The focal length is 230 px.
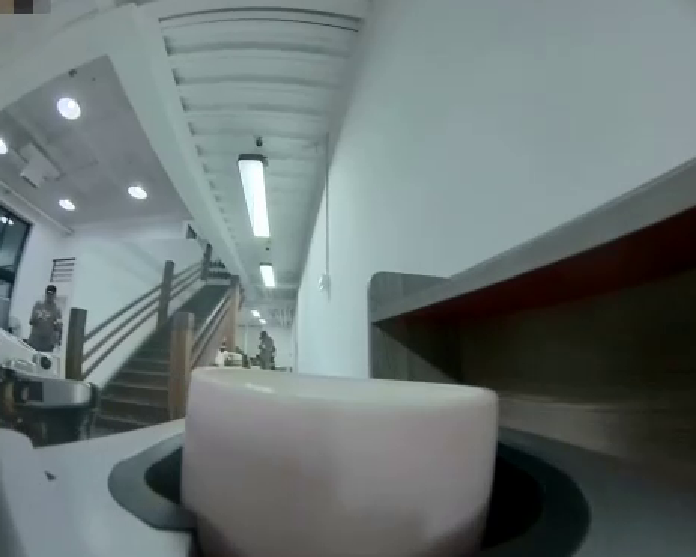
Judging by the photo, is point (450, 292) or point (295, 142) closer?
point (450, 292)

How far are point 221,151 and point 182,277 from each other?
3679 mm

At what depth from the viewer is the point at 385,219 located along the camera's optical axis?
1.946 ft

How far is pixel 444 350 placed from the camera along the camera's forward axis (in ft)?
0.900

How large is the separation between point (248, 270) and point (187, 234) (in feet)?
11.297

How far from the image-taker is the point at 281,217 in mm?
2743

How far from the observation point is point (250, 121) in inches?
59.04

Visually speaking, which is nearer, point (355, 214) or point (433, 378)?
point (433, 378)

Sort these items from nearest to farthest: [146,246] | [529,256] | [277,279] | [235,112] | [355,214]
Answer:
[529,256], [355,214], [235,112], [146,246], [277,279]

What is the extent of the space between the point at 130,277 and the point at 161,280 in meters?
0.972

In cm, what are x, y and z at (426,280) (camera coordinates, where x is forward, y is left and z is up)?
(29.3, -10.3, -0.2)

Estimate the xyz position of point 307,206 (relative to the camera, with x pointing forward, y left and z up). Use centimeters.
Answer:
(259.5, 46.2, 83.8)

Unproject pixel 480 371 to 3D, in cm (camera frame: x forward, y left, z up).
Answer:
(24.4, -16.5, -10.9)

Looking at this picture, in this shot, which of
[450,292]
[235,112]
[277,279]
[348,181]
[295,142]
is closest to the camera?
[450,292]

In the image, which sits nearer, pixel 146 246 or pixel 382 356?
pixel 382 356

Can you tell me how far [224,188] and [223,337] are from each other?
2.326m

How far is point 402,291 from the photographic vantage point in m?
0.282

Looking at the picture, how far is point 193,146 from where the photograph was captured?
60.51 inches

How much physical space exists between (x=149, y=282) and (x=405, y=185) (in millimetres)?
4377

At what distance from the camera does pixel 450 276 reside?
33.6 centimetres

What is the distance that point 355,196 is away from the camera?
2.903 feet

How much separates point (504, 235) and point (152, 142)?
207.3 centimetres

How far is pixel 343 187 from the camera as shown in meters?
1.094
